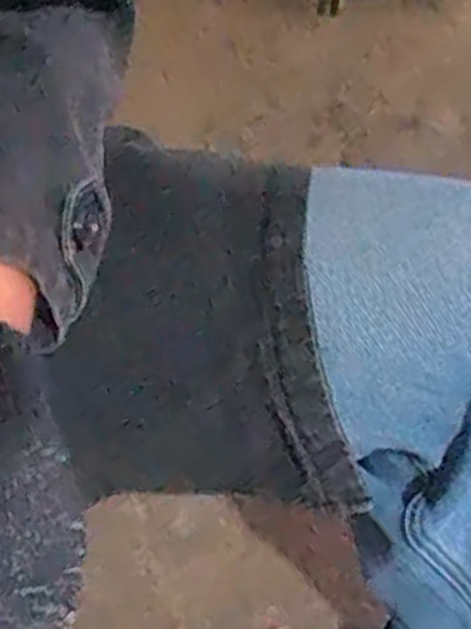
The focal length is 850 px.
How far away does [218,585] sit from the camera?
77.3 cm

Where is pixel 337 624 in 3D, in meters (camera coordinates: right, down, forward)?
(0.093, 0.282, 0.764)

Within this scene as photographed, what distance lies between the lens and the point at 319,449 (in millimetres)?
405

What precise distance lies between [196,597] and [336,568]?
0.445 feet

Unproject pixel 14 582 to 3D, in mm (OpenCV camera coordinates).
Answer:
(-67, 81, 252)

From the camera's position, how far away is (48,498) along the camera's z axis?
264 millimetres

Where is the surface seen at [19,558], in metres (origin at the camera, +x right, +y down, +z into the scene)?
(-0.066, 0.074, 0.252)

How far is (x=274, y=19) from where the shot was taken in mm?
1322

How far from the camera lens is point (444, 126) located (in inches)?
48.62

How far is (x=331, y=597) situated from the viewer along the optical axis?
77.8 centimetres

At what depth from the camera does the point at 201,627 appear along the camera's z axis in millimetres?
749

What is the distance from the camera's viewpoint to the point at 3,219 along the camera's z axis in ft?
1.024

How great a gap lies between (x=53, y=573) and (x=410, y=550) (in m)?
0.233

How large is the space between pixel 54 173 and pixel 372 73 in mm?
1034

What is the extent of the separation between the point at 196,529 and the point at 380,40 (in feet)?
2.703

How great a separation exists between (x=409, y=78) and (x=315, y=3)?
0.188 meters

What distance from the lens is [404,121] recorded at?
124.9 cm
